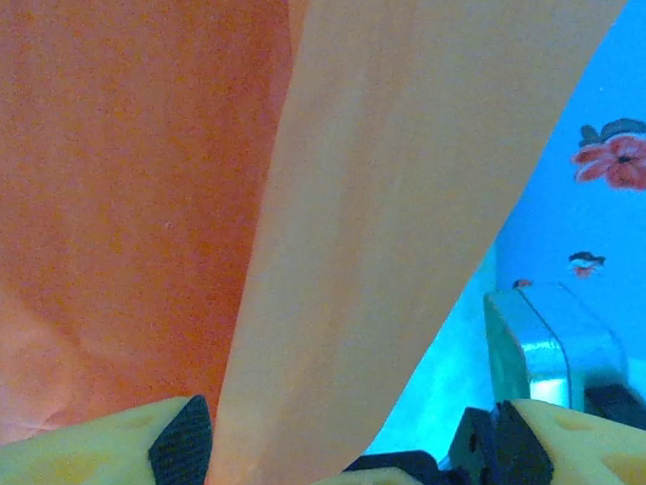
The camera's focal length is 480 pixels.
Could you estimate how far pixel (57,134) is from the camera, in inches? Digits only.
8.5

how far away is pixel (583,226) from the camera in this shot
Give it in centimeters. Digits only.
58.7

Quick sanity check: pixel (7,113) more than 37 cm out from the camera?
No

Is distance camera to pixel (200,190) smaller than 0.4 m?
Yes

